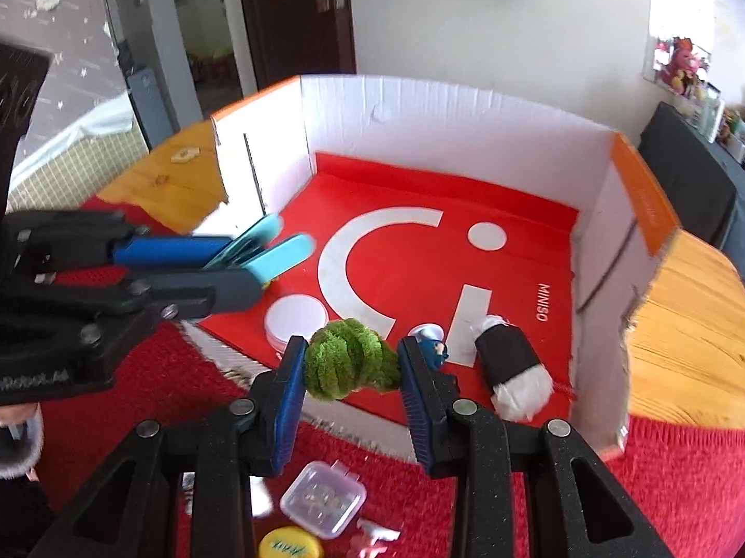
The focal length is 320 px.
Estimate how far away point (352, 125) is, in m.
0.274
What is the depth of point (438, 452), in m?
0.064
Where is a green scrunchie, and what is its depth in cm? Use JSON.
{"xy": [350, 366], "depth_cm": 10.6}
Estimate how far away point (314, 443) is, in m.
0.152
